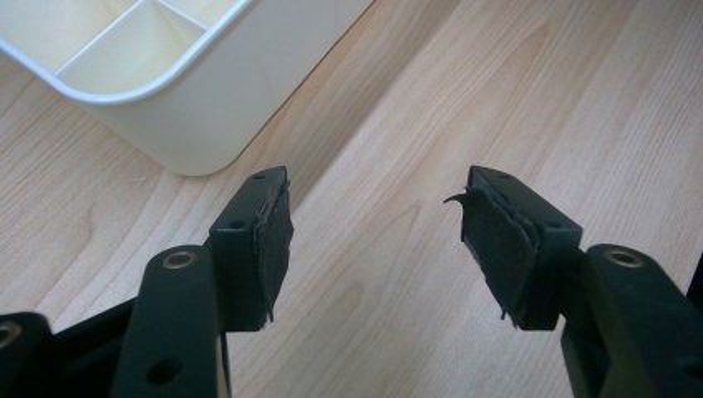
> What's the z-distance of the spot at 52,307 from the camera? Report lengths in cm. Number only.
16.3
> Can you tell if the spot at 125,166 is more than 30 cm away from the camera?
No
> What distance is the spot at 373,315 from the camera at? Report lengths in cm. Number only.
16.1
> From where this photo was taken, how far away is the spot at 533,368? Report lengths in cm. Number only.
15.4
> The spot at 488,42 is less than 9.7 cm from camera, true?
No
